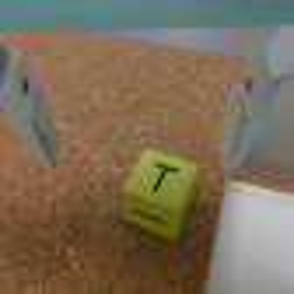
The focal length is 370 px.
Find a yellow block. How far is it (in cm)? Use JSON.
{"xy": [159, 197], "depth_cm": 20.0}
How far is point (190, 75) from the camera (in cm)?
32.4
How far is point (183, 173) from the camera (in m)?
0.21
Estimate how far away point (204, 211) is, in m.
0.23
